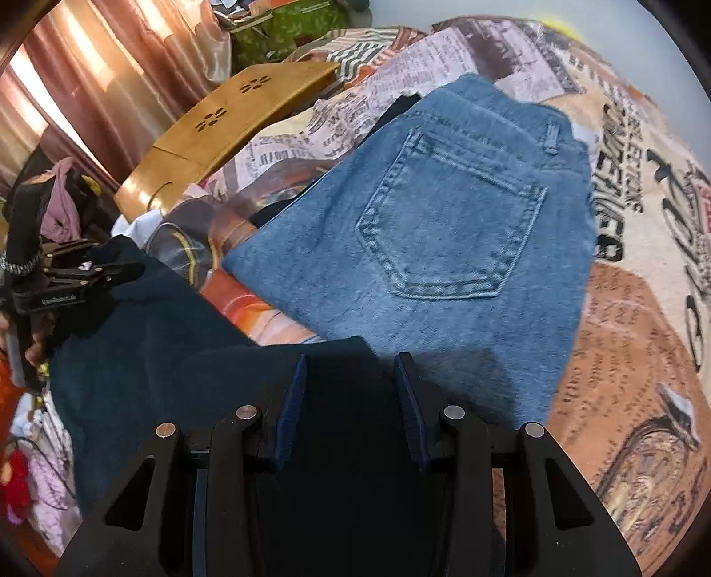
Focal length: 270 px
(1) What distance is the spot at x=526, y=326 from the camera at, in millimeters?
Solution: 115 mm
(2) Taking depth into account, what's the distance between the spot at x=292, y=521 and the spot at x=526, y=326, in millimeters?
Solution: 144 mm
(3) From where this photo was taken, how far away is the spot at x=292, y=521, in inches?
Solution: 3.5 in
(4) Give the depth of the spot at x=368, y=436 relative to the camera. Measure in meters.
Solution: 0.107 m
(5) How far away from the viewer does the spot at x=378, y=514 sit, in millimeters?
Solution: 88 mm
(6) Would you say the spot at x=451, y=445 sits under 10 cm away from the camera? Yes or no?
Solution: Yes
